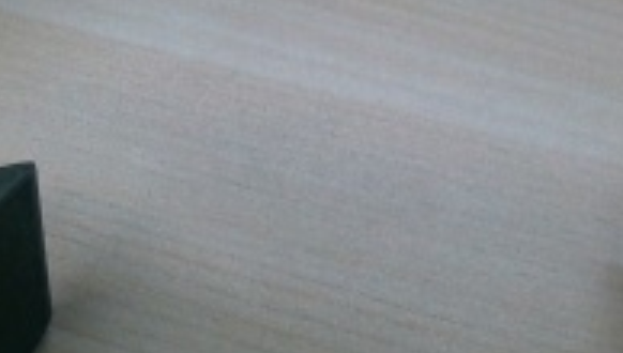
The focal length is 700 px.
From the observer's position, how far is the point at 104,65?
70mm

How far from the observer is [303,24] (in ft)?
0.24

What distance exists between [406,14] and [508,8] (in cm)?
1.1

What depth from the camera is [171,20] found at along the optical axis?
0.07m

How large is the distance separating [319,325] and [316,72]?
2.5 cm

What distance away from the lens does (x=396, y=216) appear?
0.205ft

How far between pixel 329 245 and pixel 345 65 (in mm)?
19

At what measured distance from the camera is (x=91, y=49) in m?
0.07

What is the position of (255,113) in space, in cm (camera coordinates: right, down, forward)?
(-0.5, -0.6, 6.7)

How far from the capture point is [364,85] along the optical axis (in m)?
0.07

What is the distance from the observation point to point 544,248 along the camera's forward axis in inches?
2.42

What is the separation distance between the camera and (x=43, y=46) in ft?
0.23

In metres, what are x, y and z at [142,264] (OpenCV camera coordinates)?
(-0.015, 0.008, 0.060)

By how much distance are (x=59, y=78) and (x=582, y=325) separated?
0.175 feet

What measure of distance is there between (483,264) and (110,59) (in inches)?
1.62

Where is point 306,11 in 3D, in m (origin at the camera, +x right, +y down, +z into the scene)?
(-0.001, -0.017, 0.073)

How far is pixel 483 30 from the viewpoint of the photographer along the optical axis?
0.07m
